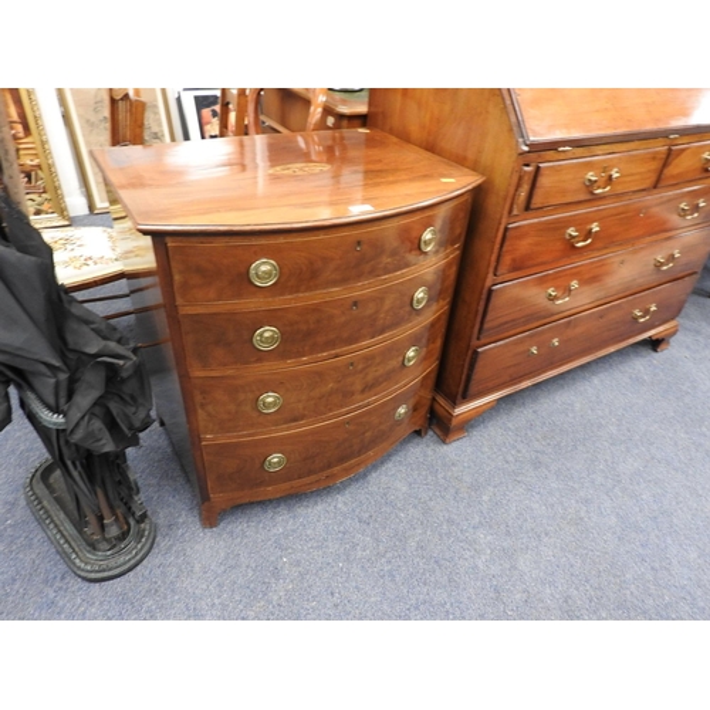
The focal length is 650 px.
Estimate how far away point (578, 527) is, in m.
1.814
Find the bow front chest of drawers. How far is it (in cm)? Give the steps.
Location: (293, 300)
Opposite edges: (264, 499), (315, 132)
Span in the image = √((315 - 264)² + (499 - 132)²) = 371 px
True span ≈ 81.8 cm
Distance from the camera = focal length × true span / span in the image = 650 × 81.8 / 371 = 143.3 cm
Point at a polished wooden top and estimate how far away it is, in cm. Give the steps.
Location: (277, 182)
Opposite edges: (110, 185), (479, 176)
Span in the image = √((479 - 110)² + (185 - 176)²) = 369 px
True span ≈ 80.6 cm
Distance from the camera = focal length × true span / span in the image = 650 × 80.6 / 369 = 142.0 cm
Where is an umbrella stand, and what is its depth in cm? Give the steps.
Location: (71, 520)
Opposite edges: (19, 391), (128, 571)
Span in the image = √((128 - 19)² + (571 - 391)²) = 210 px
True span ≈ 52.9 cm
Distance from the camera = focal length × true span / span in the image = 650 × 52.9 / 210 = 163.7 cm
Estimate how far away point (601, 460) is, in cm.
203.0
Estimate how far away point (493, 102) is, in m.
1.479
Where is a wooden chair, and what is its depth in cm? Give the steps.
Location: (100, 244)
Opposite edges: (83, 301), (128, 88)
Span in the image = √((128 - 83)² + (301 - 88)²) = 218 px
True span ≈ 64.9 cm
Distance from the camera = focal length × true span / span in the image = 650 × 64.9 / 218 = 193.5 cm
